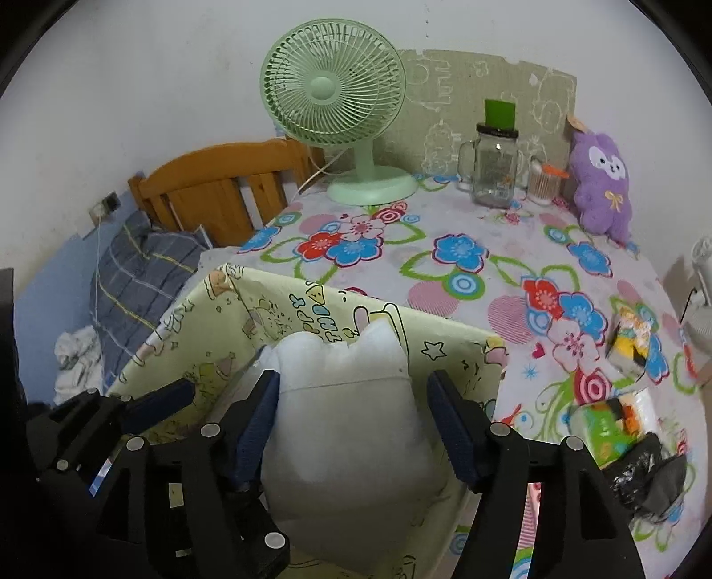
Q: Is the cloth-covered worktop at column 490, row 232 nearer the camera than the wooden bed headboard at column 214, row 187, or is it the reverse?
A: The cloth-covered worktop at column 490, row 232 and the wooden bed headboard at column 214, row 187 differ in depth, and the closer of them is the cloth-covered worktop.
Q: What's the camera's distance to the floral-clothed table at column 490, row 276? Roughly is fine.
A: Along the camera's viewing axis, the floral-clothed table at column 490, row 276 is 29 centimetres out.
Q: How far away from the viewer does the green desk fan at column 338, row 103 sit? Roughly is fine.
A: The green desk fan at column 338, row 103 lies at roughly 30 centimetres from the camera.
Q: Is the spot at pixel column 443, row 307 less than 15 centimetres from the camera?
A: No
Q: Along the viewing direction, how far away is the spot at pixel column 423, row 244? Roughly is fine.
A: Along the camera's viewing axis, the spot at pixel column 423, row 244 is 35 centimetres out.
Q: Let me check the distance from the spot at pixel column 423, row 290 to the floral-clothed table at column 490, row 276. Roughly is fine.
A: The segment joining the spot at pixel column 423, row 290 and the floral-clothed table at column 490, row 276 has a length of 8 centimetres.
